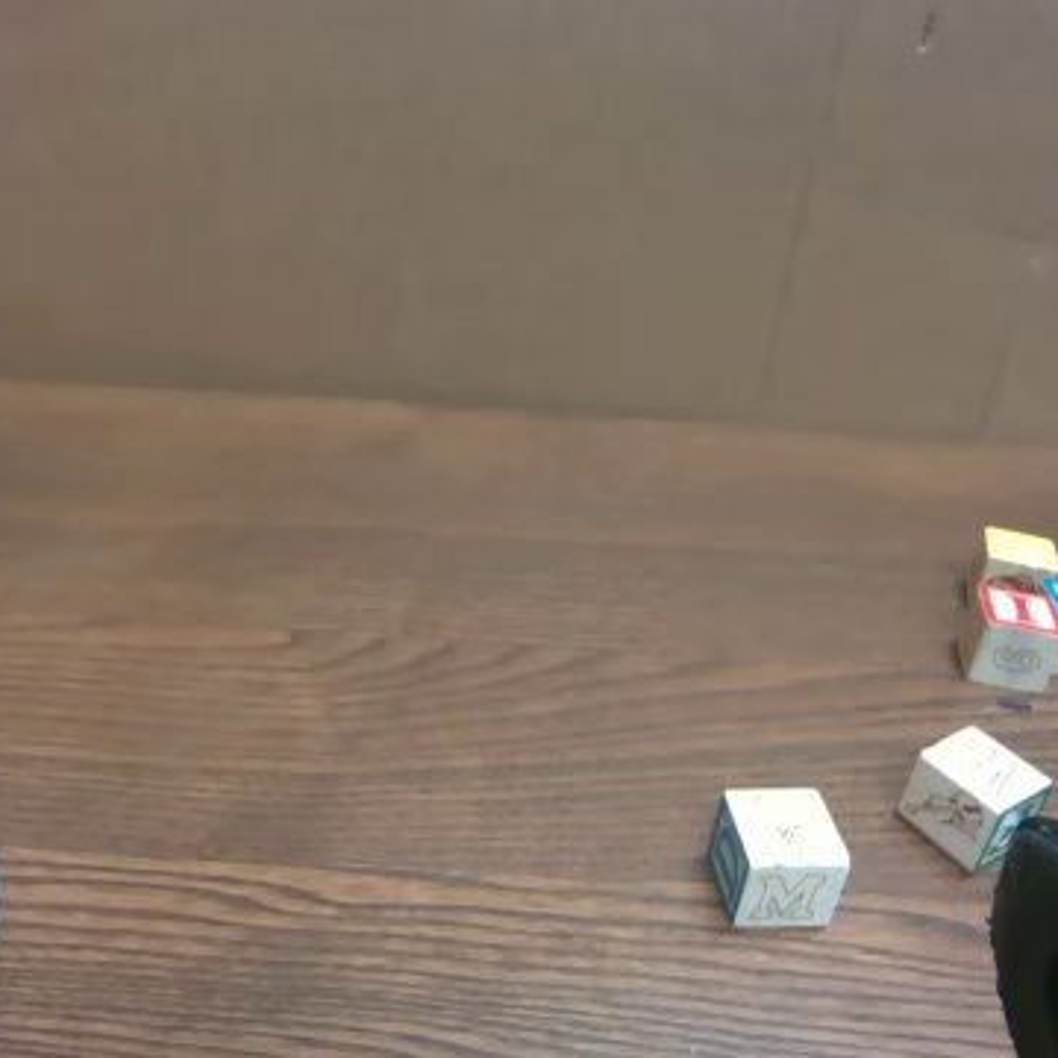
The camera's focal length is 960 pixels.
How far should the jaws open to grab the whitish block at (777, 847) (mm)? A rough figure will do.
About 42 millimetres
